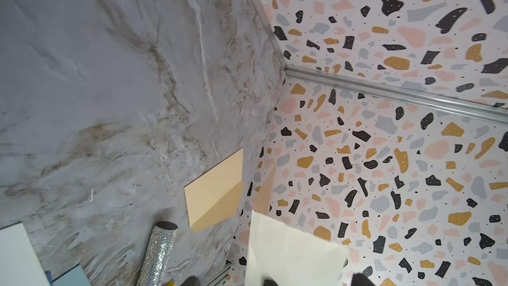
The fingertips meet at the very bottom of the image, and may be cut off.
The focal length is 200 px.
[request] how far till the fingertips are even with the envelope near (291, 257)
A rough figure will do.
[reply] About 8 centimeters, forward only.
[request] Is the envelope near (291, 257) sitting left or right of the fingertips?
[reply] Confirmed: right.
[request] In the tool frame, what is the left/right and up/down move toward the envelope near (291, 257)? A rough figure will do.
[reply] The gripper should go 1 centimeter to the right and 8 centimeters down.
